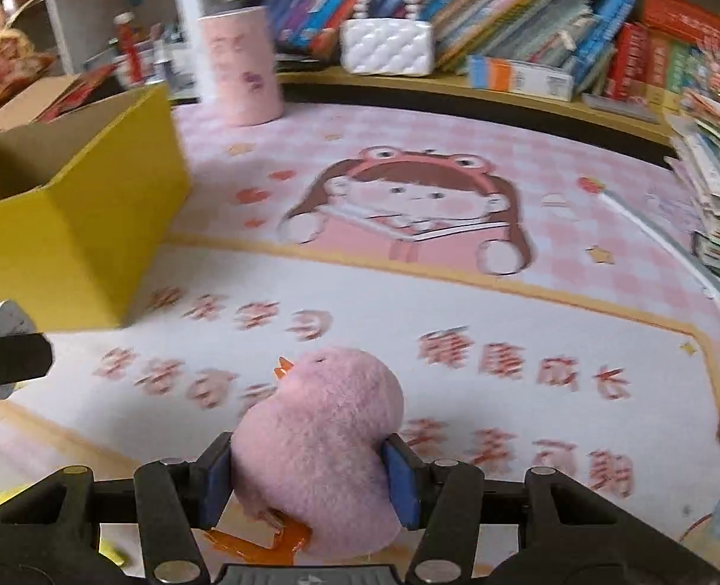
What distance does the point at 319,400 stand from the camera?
0.401 ft

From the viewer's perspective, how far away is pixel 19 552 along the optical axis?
0.04 meters

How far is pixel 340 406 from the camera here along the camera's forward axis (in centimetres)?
12.2

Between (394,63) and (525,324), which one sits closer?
(525,324)

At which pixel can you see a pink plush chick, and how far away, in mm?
(323, 447), 111 mm

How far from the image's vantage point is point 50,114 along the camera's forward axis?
2.030 feet

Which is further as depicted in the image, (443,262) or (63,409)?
(443,262)

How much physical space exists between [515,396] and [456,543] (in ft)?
0.64

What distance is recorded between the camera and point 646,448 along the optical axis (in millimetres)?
210

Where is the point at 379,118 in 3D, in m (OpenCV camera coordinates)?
(0.031, -0.237, 0.573)

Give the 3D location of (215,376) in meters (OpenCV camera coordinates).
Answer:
(-0.087, 0.050, 0.254)

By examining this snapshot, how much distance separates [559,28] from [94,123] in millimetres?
626

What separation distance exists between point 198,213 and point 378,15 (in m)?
0.42

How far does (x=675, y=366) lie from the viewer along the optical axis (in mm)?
254

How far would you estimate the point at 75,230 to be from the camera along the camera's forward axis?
0.23 m

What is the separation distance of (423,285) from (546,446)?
0.14 m

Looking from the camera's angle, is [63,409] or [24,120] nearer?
[63,409]

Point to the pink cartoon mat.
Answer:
(442, 275)

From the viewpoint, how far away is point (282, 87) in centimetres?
65.8
